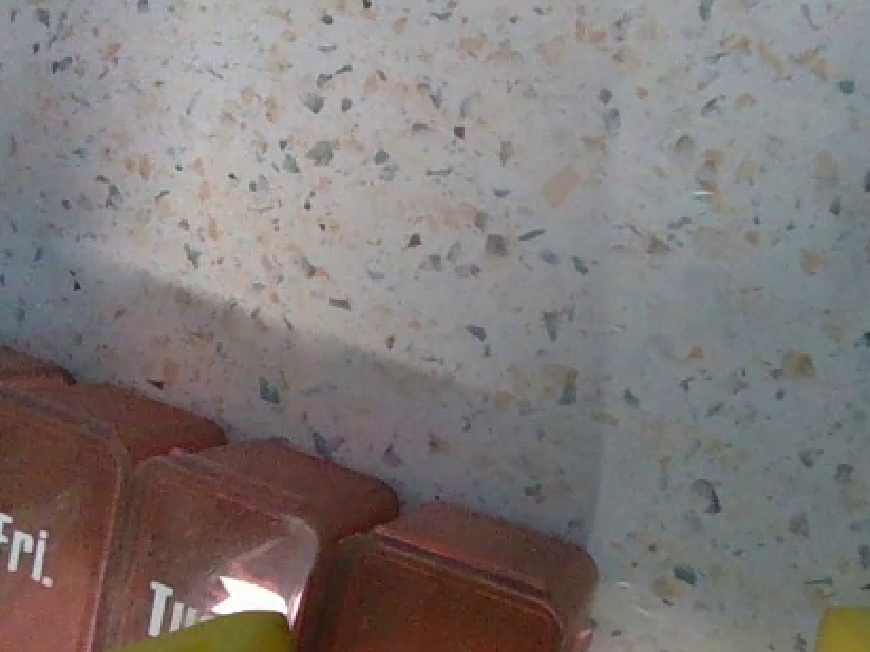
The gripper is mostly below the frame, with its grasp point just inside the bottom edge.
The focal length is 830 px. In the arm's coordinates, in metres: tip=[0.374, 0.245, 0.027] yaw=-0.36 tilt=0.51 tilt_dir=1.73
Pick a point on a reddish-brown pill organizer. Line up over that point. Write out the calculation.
Reddish-brown pill organizer: at (444, 631)
Going straight down, the gripper lands at: (551, 650)
Error right in the picture ~ -0.010 m
Error up in the picture ~ 0.004 m
Picture right, in the arm's axes = (cos(yaw), sin(yaw)) = (cos(-0.36), sin(-0.36)) = (0.936, -0.352)
Picture up, in the arm's axes = (-sin(yaw), cos(yaw)) = (0.352, 0.936)
Move = error right * picture right + error up * picture up = -0.010 * (0.936, -0.352) + 0.004 * (0.352, 0.936) = (-0.008, 0.007) m
Target = tip + move = (0.374, 0.245) + (-0.008, 0.007) = (0.366, 0.252) m
Length of the move = sqrt((-0.008)**2 + 0.007**2) = 0.011 m
Already lined up (within 0.02 m)? 0.011 < 0.02, so yes
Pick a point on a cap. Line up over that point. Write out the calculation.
Cap: at (41, 456)
Going straight down, the gripper lands at: (551, 650)
Error right in the picture ~ -0.064 m
Error up in the picture ~ 0.021 m
Picture right, in the arm's axes = (cos(yaw), sin(yaw)) = (cos(-0.36), sin(-0.36)) = (0.936, -0.352)
Picture up, in the arm's axes = (-sin(yaw), cos(yaw)) = (0.352, 0.936)
Move = error right * picture right + error up * picture up = -0.064 * (0.936, -0.352) + 0.021 * (0.352, 0.936) = (-0.053, 0.042) m
Target = tip + move = (0.374, 0.245) + (-0.053, 0.042) = (0.321, 0.287) m
Length of the move = sqrt((-0.053)**2 + 0.042**2) = 0.068 m
Already lined up (within 0.02 m)? 0.068 >= 0.02, so no
